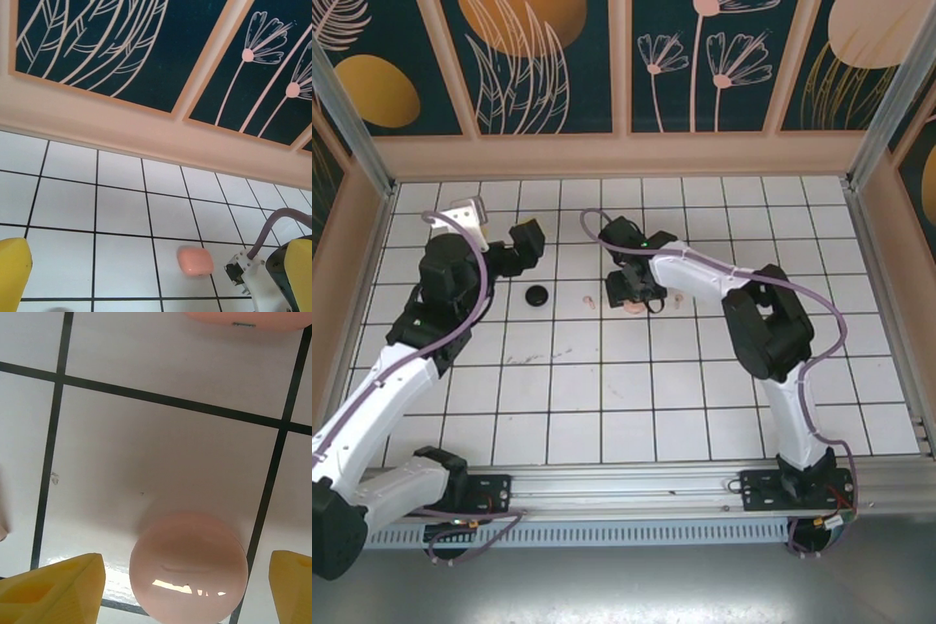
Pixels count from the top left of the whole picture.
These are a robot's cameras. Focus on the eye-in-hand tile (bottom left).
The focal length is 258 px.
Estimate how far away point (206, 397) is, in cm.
11.0
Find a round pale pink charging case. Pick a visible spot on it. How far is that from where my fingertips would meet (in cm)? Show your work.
Where the fingertips would meet: at (186, 565), depth ≈ 9.3 cm
Round pale pink charging case: at (188, 567), depth ≈ 9.9 cm
Forward = object depth − fingertip depth = 9.9 − 9.3 = 0.6 cm
Right of the fingertips ≈ 0.1 cm
Down from the fingertips ≈ 0.3 cm
Distance = √(forward² + right² + down²) = √(0.6² + 0.1² + 0.3²) = 0.7 cm
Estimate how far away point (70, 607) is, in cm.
6.8
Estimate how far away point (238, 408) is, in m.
0.111
